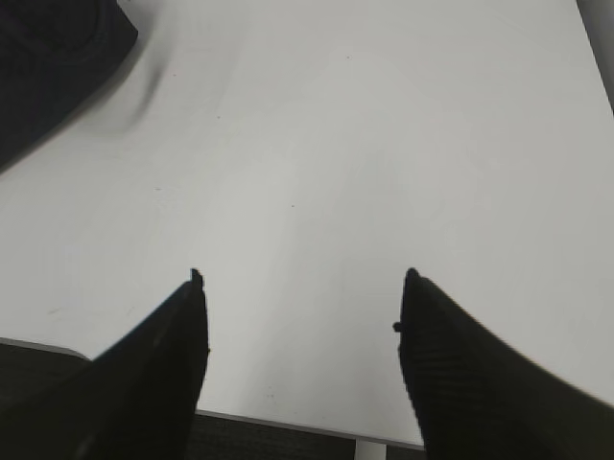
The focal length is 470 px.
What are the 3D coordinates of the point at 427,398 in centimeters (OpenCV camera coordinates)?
(2.5, 4.0, 10.2)

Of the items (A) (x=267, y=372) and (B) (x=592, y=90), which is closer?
(A) (x=267, y=372)

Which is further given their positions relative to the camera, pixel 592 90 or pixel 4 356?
pixel 592 90

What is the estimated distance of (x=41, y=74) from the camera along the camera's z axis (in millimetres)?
384

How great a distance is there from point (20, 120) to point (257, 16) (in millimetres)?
283

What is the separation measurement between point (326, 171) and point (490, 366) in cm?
36.1

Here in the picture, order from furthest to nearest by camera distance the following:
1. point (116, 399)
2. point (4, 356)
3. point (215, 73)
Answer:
point (215, 73)
point (4, 356)
point (116, 399)

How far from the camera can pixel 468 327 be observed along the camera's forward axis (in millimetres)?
93

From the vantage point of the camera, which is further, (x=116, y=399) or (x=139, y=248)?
(x=139, y=248)

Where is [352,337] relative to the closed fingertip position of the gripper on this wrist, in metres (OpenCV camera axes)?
(0.033, 0.068, 0.228)

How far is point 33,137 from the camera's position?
41.0cm

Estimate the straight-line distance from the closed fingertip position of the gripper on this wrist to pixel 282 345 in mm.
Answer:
232

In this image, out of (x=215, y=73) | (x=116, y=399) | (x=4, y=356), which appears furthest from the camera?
(x=215, y=73)

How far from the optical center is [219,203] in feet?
1.324

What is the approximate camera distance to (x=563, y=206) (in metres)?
0.437

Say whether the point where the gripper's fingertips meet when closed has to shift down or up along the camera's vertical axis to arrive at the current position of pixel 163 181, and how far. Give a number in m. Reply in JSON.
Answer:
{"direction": "up", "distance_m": 0.052}

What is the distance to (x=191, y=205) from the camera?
1.311 feet

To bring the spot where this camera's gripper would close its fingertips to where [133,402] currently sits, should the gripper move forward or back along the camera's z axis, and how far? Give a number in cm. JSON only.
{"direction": "back", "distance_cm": 5.0}

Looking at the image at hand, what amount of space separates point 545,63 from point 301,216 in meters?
0.365

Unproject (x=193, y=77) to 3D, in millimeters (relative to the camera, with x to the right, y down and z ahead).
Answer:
(-119, -139, 484)

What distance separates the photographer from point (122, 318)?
34.1 cm

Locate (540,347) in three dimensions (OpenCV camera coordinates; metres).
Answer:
(0.175, 0.102, 0.360)

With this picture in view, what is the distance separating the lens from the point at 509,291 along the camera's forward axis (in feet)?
1.256

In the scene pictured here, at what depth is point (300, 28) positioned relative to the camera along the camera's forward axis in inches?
21.51

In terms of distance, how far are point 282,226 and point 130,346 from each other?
1.018 ft

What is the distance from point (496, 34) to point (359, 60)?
18.5cm

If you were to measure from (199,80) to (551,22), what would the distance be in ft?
1.470
